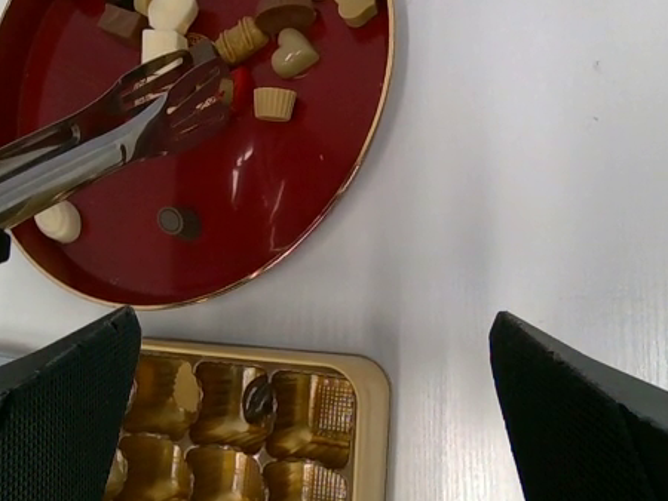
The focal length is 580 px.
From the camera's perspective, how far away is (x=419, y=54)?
13.18 inches

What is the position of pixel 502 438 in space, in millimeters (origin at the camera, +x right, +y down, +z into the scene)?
(85, 95, 293)

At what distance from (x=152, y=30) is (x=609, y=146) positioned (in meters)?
0.279

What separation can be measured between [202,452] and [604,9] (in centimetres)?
30.9

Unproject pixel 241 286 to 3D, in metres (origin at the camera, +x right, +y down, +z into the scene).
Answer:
(-0.056, 0.022, 0.351)

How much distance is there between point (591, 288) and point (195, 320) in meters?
0.226

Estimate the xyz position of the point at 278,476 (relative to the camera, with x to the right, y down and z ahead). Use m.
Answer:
(-0.028, 0.113, 0.289)

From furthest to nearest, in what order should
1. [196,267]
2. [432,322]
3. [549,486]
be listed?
[196,267]
[432,322]
[549,486]

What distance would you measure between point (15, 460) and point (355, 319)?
0.245m

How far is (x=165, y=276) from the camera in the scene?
36.5 centimetres

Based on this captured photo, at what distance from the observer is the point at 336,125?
34.1cm

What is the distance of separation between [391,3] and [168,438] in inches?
10.29

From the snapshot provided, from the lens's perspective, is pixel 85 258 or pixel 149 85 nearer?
pixel 149 85

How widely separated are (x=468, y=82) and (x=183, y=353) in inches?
8.36

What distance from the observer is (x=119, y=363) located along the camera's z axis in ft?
0.439

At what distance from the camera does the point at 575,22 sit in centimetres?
30.9

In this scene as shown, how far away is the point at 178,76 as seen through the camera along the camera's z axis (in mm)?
299

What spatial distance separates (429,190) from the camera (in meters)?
0.322

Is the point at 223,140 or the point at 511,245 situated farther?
the point at 223,140

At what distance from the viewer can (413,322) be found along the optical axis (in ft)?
1.034

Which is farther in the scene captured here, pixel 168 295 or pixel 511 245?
pixel 168 295

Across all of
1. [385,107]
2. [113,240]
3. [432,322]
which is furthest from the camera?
[113,240]

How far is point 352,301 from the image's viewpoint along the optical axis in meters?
0.328
